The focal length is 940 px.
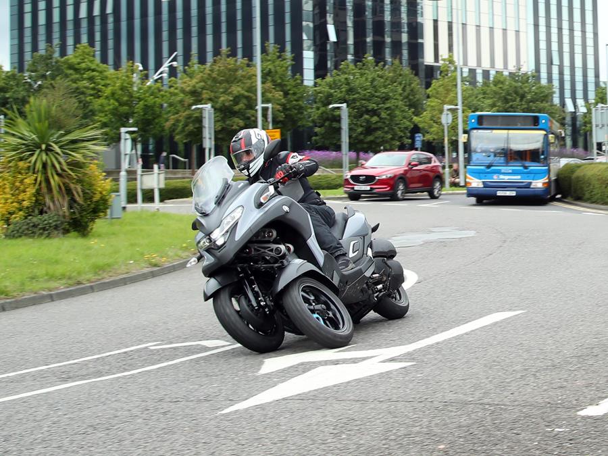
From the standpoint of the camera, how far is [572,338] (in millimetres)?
6633

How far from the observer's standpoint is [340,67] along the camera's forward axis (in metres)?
73.6

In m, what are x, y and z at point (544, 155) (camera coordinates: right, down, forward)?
(7.07, -2.15, 27.55)

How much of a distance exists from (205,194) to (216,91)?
5348cm

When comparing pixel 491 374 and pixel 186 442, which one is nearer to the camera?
pixel 186 442

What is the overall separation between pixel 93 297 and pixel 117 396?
593 centimetres

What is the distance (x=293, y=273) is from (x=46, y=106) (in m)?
11.5

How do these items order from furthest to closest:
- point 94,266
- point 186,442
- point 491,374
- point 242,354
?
1. point 94,266
2. point 242,354
3. point 491,374
4. point 186,442

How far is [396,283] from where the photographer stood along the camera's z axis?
25.9 ft

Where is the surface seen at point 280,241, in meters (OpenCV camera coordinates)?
(-0.17, 0.09, 6.53)

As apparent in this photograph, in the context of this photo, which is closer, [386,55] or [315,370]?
[315,370]

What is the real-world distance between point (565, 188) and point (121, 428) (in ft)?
90.9

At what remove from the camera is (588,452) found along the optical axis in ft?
13.0

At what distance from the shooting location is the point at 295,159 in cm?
683

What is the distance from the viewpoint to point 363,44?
77188 millimetres

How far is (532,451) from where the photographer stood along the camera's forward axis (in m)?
3.99

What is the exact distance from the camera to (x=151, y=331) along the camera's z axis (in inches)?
325

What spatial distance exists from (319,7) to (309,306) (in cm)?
6990

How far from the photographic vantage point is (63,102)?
55.3 ft

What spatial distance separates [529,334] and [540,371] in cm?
136

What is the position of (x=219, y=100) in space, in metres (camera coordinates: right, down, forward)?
(-5.23, -7.90, 58.19)

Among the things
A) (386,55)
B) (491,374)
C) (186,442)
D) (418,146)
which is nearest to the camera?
(186,442)

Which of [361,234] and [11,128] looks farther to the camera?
[11,128]
